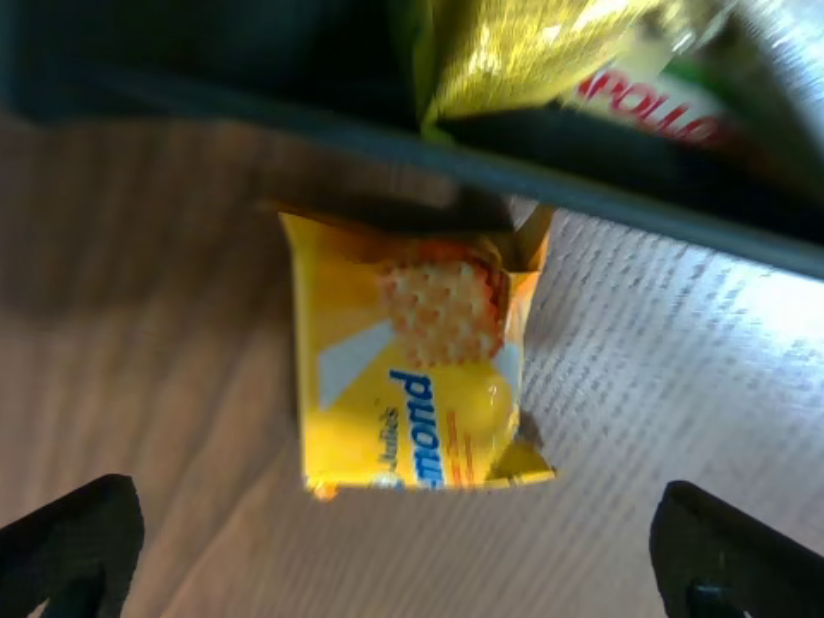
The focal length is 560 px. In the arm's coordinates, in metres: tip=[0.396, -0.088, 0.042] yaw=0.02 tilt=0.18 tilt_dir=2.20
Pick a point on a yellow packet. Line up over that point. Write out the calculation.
Yellow packet: pixel (412, 301)
Where the gripper would land: (400, 431)
Offset right in the picture ≈ 0.003 m
Offset up in the picture ≈ 0.029 m
Picture right, in the arm's axes = (cos(yaw), sin(yaw)) = (cos(0.02), sin(0.02)) = (1.000, 0.020)
Picture up, in the arm's axes = (-sin(yaw), cos(yaw)) = (-0.020, 1.000)
Move = offset right × picture right + offset up × picture up = 0.003 × (1.000, 0.020) + 0.029 × (-0.020, 1.000) = (0.002, 0.029) m
New position = tip + move = (0.396, -0.088) + (0.002, 0.029) = (0.398, -0.059) m
Length of the move = √(0.002² + 0.029²) = 0.029 m
Lined up to begin with (within 0.02 m)? 0.029 ≥ 0.02, so no
